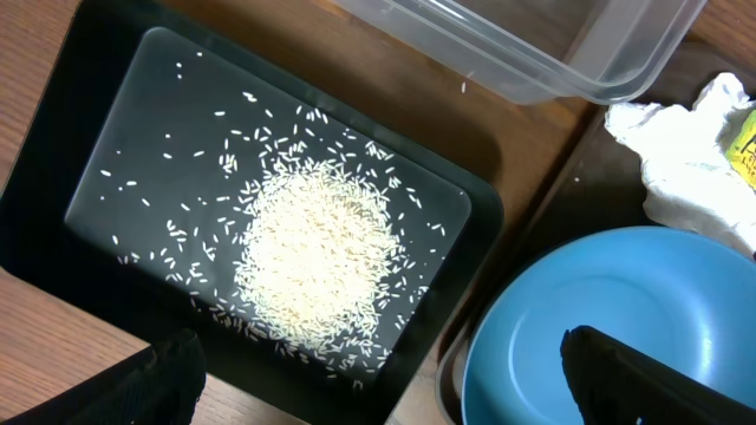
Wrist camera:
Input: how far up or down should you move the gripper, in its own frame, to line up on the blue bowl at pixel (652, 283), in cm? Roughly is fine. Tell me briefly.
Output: It's 8 cm down.
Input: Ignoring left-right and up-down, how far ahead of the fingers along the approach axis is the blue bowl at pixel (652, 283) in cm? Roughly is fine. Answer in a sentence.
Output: The approach depth from the fingertips to the blue bowl at pixel (652, 283) is about 14 cm.
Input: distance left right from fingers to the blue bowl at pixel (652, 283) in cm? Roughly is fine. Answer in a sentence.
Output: Relative to the jaws, the side-to-side position of the blue bowl at pixel (652, 283) is 18 cm right.
